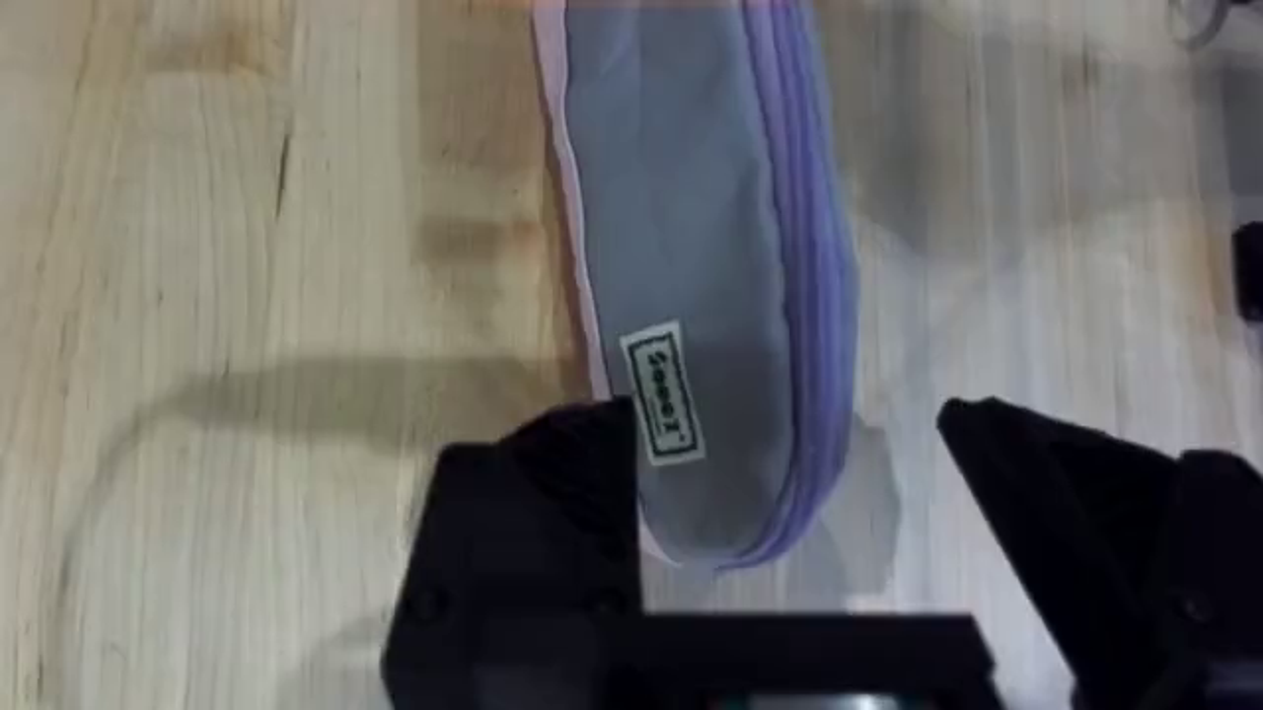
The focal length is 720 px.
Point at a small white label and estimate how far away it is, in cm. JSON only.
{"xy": [664, 395], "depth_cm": 20.7}
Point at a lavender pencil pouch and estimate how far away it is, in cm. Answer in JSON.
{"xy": [703, 257], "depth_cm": 19.7}
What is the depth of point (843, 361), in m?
0.181
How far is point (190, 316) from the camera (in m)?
0.238
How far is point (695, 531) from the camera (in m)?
0.204
